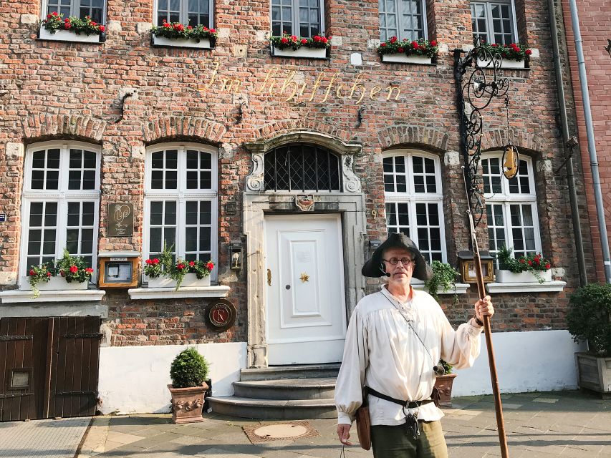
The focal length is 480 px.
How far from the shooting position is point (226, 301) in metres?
6.92

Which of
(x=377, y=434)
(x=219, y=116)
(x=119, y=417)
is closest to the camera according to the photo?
(x=377, y=434)

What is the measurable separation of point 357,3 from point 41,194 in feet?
19.3

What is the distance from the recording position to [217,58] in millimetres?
7613

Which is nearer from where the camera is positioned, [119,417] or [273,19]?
[119,417]

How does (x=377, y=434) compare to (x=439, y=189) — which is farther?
(x=439, y=189)

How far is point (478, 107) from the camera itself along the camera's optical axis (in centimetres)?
816

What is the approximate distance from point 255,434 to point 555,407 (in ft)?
13.2

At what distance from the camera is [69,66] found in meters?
7.24

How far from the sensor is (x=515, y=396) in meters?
7.17

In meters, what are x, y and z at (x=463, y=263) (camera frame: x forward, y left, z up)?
(7.55, -2.49, -0.55)

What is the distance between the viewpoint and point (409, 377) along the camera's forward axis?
8.89ft

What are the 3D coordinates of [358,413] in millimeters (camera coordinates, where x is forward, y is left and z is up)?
(2736, -301, -1049)

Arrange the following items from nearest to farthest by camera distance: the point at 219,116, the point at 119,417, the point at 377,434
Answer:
the point at 377,434, the point at 119,417, the point at 219,116

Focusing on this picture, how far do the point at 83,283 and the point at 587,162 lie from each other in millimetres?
8238

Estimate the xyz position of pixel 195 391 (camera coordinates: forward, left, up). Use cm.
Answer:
(591, 135, -200)

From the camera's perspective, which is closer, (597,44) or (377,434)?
(377,434)

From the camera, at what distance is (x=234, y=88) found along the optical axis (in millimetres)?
7578

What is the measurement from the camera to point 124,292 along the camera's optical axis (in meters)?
6.78

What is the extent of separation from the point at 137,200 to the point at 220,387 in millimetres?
2934

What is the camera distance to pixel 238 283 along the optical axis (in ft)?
23.1

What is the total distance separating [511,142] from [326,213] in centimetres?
339

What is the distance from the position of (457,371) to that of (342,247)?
259 centimetres
